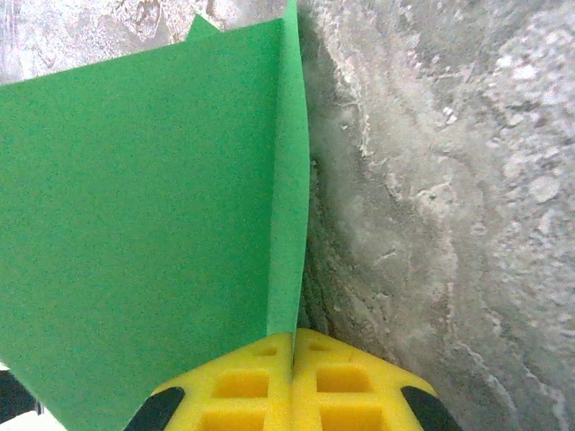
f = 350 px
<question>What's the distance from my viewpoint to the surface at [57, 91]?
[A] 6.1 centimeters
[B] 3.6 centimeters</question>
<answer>A</answer>
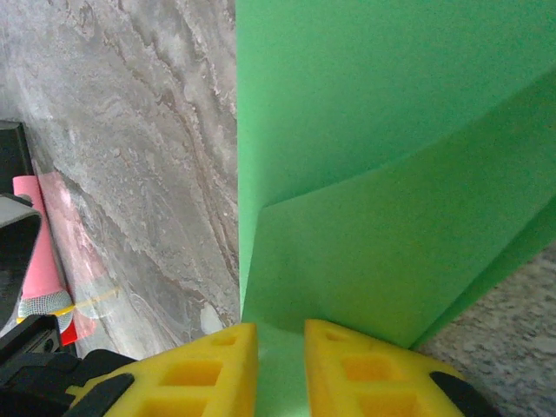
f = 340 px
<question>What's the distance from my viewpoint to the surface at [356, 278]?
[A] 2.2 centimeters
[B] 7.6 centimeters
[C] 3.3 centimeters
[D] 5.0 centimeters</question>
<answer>B</answer>
